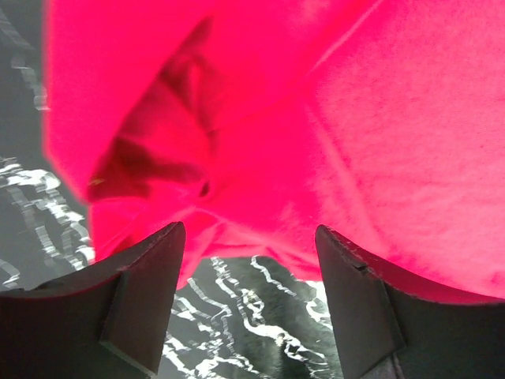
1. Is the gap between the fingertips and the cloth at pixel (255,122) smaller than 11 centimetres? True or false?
True.
